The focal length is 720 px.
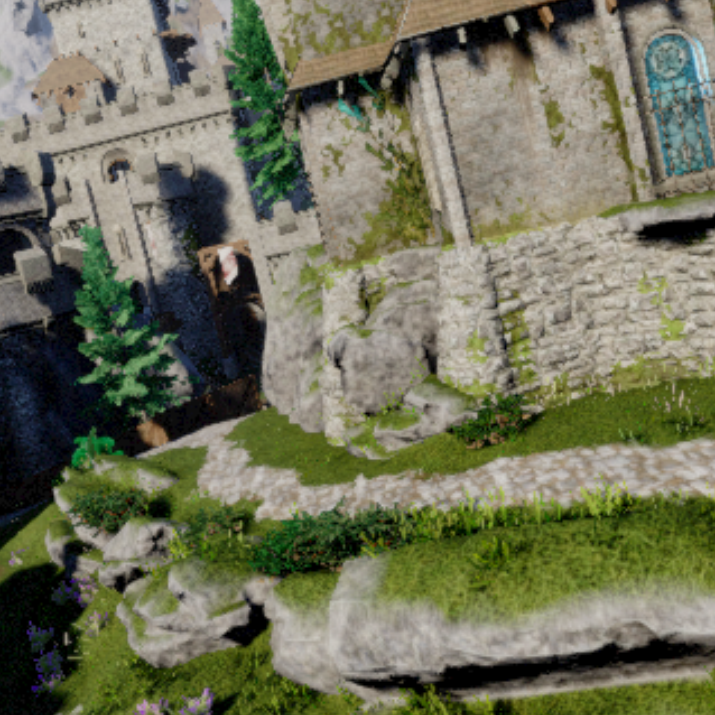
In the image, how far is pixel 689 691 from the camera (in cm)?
954

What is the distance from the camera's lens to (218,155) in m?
55.6

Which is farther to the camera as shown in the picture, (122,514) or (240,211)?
(240,211)

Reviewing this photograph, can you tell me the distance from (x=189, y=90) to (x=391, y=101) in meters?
37.9

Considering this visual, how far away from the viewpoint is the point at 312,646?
1321 cm

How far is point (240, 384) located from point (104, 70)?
147ft

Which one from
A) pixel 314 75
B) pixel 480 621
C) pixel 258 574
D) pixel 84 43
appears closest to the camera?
pixel 480 621

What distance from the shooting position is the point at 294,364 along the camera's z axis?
27.1 metres

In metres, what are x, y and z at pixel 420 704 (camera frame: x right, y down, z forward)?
(0.88, 5.30, 11.90)

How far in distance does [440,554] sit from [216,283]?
47777 mm

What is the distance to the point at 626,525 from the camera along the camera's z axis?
10.1 metres

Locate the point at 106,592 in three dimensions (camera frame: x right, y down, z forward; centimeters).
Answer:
(-690, 630, 1952)

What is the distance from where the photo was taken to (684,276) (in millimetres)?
18754

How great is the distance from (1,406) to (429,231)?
78.6 ft

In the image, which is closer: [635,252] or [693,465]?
[693,465]

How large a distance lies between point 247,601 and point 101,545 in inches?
320

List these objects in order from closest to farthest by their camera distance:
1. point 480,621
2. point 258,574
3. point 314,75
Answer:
1. point 480,621
2. point 258,574
3. point 314,75

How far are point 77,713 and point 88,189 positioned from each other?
4339cm

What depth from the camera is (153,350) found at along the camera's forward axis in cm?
3240

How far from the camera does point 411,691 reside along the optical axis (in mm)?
11577

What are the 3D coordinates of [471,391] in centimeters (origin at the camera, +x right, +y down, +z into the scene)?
(280, 76, 1898)

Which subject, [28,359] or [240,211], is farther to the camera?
[240,211]

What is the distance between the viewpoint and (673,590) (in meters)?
9.19
